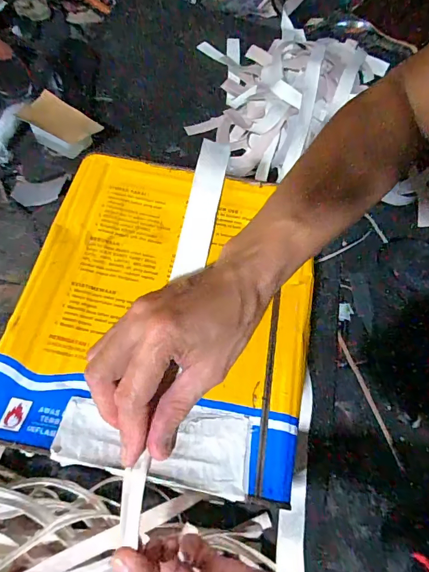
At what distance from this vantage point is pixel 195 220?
1.140 ft

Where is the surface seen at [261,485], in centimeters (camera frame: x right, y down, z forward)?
(3.0, 12.4, 25.8)

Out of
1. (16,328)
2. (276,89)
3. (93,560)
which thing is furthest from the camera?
(276,89)

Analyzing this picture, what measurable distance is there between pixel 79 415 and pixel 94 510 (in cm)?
15.9

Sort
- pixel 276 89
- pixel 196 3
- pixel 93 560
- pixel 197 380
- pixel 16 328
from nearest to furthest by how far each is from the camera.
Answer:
pixel 197 380 → pixel 16 328 → pixel 93 560 → pixel 276 89 → pixel 196 3

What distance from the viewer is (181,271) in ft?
1.08

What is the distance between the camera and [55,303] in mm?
307

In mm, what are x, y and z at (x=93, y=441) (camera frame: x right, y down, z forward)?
(-79, 100, 266)

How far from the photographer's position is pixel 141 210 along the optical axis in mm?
348

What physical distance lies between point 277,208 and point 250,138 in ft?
1.50

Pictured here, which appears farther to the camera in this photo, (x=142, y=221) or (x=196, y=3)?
(x=196, y=3)

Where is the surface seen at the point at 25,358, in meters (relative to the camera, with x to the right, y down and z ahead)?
(-0.137, 0.051, 0.287)

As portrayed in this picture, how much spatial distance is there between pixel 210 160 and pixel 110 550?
0.37 m

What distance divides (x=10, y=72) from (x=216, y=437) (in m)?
0.85

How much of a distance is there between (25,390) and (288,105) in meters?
0.62

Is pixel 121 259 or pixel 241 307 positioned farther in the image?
pixel 121 259

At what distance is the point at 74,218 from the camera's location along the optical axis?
34.1 cm

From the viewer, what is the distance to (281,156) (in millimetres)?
663

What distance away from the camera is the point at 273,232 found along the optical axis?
285 mm

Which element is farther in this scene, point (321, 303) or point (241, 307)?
point (321, 303)

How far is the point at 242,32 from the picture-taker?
0.94 metres

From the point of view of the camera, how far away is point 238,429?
0.28 metres

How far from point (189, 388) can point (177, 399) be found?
10 mm
